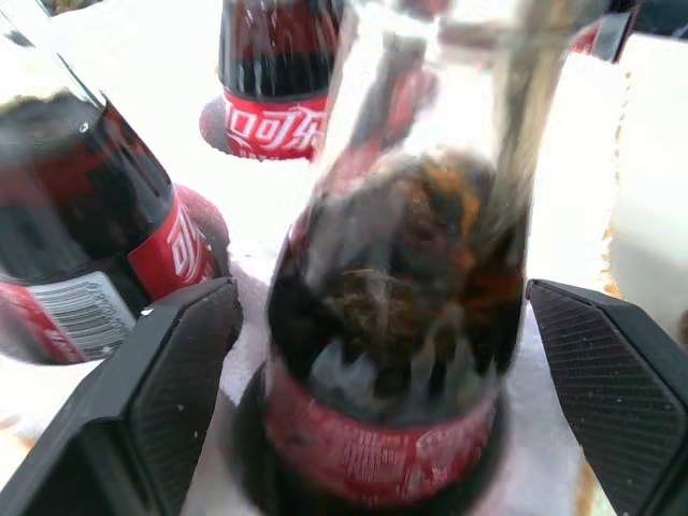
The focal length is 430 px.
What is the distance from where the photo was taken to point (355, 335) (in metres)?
0.066

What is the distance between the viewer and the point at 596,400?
7.4cm

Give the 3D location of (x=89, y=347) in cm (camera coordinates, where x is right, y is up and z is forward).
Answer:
(-6.2, -2.1, 10.3)

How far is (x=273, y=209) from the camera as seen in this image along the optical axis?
0.136 metres

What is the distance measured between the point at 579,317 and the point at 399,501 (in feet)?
0.156

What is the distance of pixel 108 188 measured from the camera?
0.306 ft

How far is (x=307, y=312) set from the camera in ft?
0.227

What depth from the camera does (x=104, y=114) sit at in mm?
95

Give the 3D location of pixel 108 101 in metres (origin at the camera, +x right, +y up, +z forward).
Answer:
(-0.055, 0.038, 0.100)

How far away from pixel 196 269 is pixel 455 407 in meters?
0.079

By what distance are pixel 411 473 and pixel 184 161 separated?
13.0 centimetres

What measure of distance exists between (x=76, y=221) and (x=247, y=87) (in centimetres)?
7.9

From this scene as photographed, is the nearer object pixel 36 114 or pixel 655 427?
pixel 655 427

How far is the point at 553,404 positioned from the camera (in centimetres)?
9.1

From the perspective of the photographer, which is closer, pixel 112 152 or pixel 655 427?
pixel 655 427

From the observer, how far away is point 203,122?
0.167 meters

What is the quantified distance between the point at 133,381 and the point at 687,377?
0.080 meters

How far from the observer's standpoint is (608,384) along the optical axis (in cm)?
7.1

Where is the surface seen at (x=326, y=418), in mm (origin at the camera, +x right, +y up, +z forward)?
(-3, -26, 69)

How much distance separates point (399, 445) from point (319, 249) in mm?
34

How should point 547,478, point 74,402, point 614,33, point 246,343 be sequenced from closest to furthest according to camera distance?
1. point 74,402
2. point 547,478
3. point 246,343
4. point 614,33

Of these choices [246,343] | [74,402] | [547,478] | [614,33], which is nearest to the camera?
[74,402]

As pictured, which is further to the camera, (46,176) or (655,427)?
(46,176)
